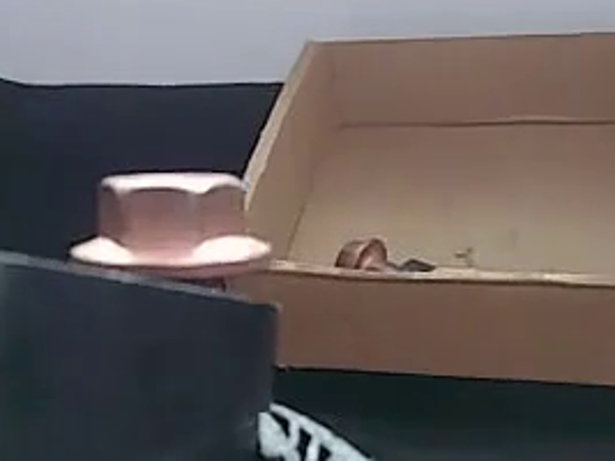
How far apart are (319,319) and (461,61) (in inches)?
5.80

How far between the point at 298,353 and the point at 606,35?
0.560ft

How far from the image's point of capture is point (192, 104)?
474mm

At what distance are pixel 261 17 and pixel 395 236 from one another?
0.142 meters

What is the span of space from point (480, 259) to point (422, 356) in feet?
0.182

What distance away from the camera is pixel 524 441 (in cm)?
29.4

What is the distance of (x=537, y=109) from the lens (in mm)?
409

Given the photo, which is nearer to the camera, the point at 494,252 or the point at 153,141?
the point at 494,252

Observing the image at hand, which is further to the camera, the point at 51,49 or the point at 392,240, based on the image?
the point at 51,49

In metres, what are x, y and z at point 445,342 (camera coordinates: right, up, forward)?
(0.039, -0.032, 0.301)

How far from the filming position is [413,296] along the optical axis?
0.293 meters

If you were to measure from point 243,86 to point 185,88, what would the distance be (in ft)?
0.090

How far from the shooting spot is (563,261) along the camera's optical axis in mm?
342

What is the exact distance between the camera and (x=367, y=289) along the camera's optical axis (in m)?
0.295

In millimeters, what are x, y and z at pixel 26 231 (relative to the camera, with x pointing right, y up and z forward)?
(-111, 0, 406)

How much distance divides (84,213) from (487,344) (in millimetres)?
182

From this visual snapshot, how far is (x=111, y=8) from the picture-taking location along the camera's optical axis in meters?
0.470

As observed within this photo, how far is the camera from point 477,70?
1.337 ft

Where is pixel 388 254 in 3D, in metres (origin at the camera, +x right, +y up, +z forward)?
(0.027, -0.008, 0.353)

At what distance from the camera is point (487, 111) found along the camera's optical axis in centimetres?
41.4
